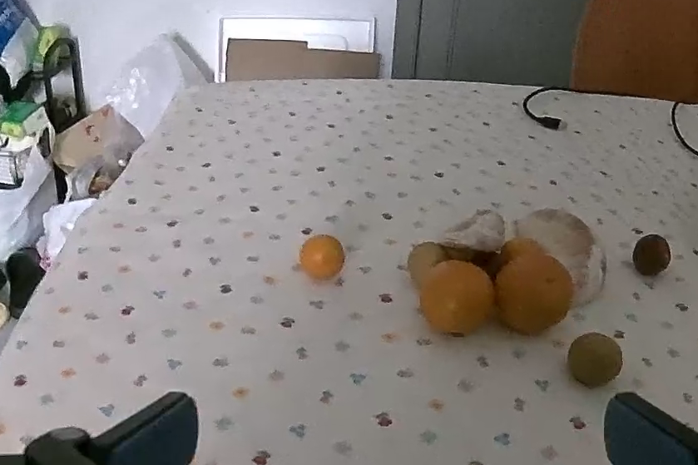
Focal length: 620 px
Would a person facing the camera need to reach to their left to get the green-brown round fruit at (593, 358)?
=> yes
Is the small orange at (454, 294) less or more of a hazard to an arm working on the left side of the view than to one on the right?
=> less
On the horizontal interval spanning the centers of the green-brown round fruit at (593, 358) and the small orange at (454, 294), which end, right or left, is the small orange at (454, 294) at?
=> left
